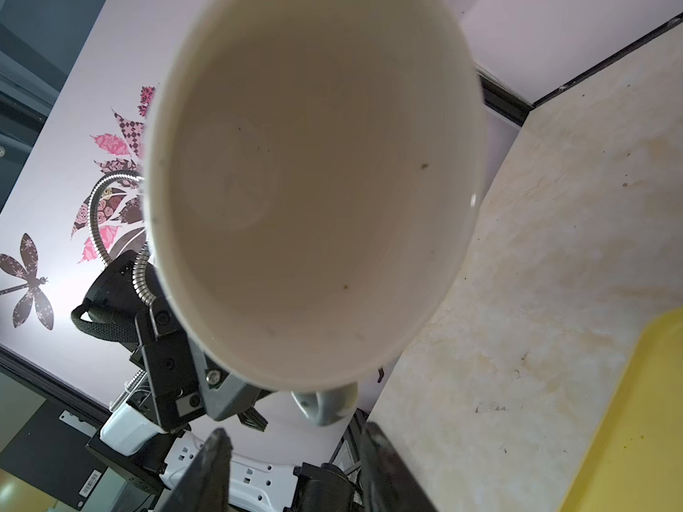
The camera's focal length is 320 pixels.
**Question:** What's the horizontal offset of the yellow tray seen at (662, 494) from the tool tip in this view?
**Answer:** Right by 0.256 metres

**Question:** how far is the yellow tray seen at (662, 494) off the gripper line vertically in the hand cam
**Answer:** Down by 0.146 metres

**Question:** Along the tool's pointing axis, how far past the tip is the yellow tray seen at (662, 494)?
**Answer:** Around 0.071 metres

